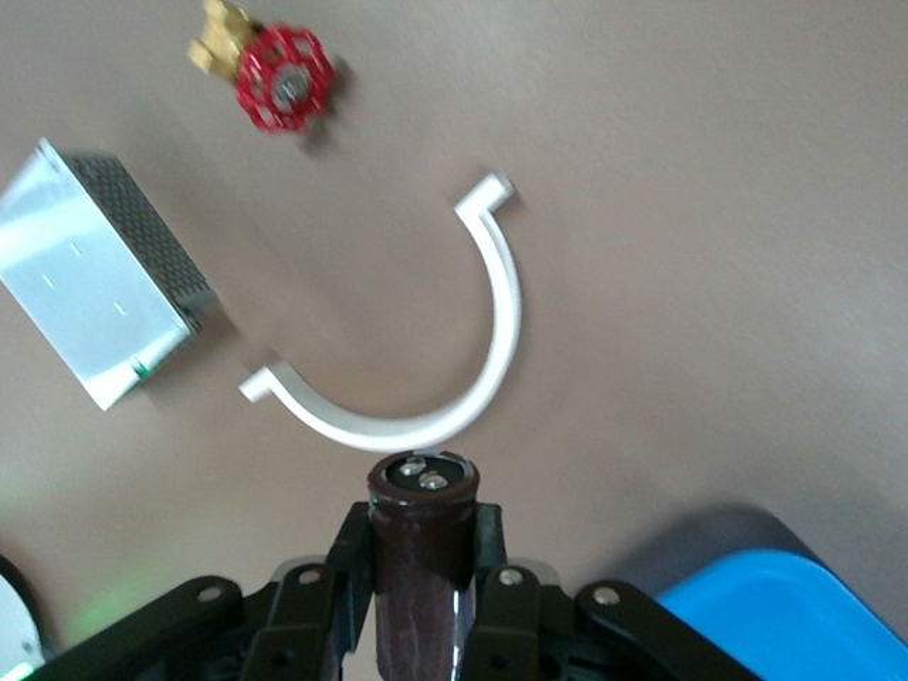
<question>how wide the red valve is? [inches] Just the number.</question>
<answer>1.8</answer>
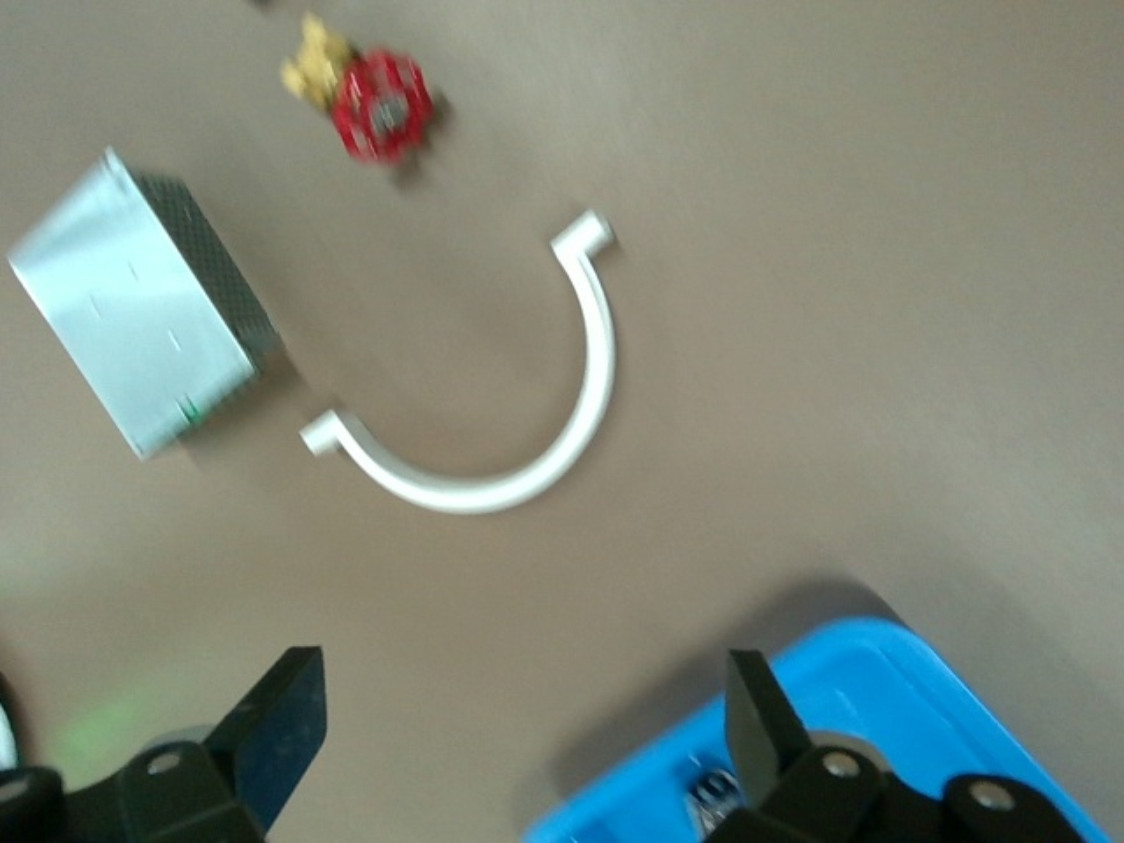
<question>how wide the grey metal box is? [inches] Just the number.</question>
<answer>4.1</answer>
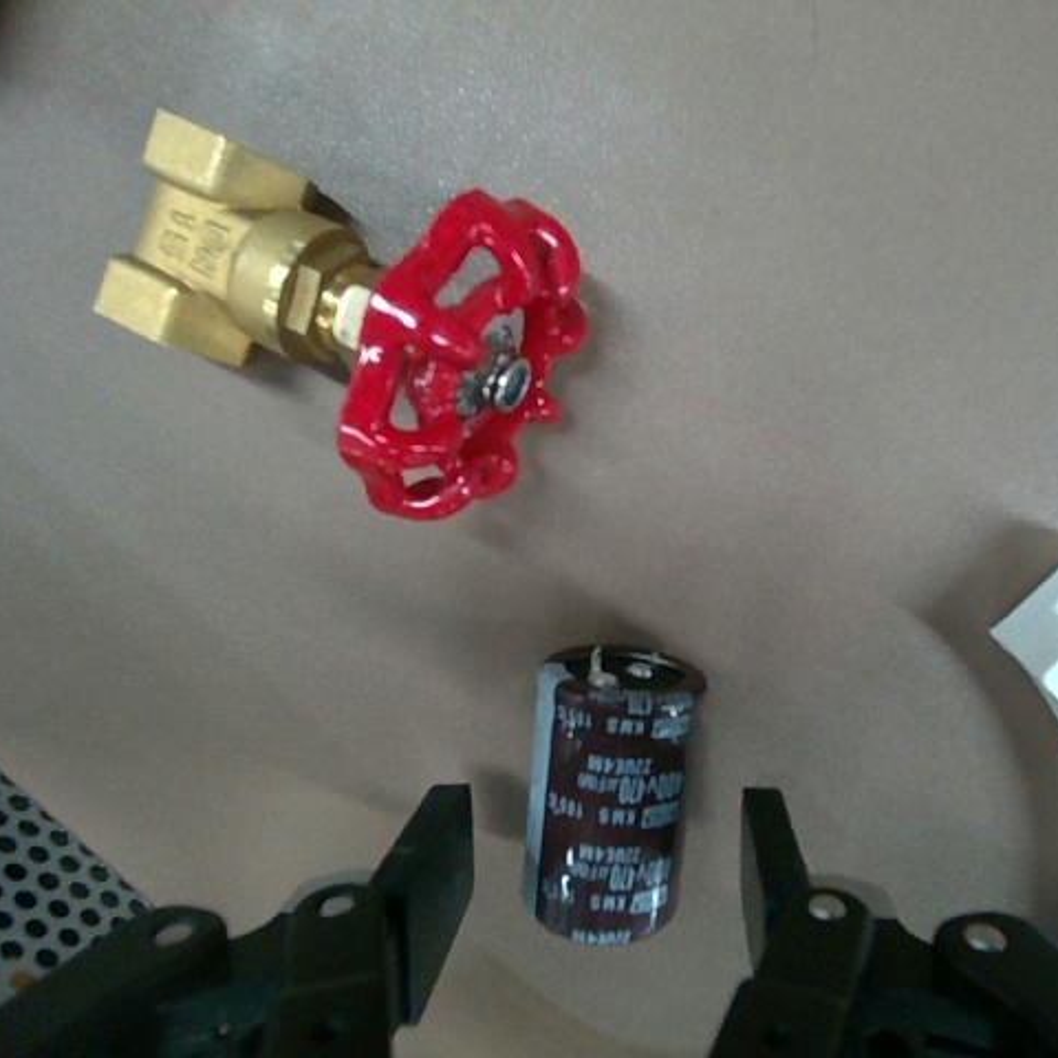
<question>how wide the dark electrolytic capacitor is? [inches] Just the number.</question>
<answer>1.1</answer>
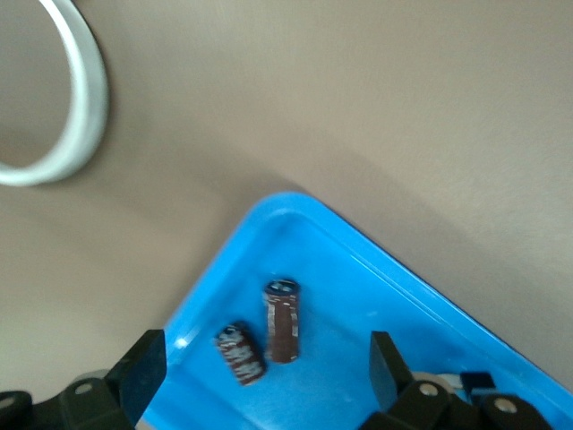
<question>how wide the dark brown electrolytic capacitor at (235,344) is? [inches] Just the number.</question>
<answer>1.1</answer>
